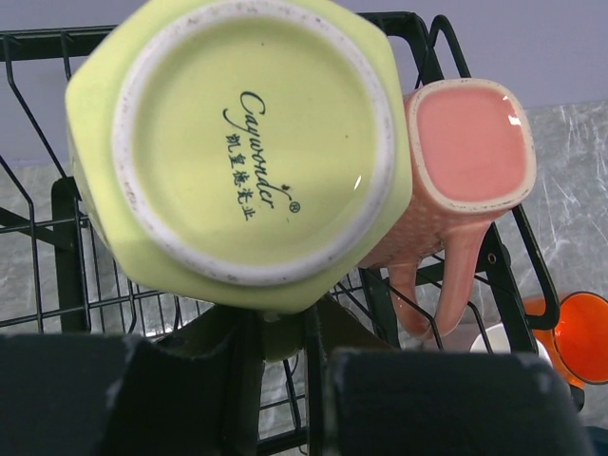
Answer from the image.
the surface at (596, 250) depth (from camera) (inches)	19.4
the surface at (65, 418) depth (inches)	1.2
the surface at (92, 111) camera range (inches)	3.0
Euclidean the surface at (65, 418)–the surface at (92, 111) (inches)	2.6
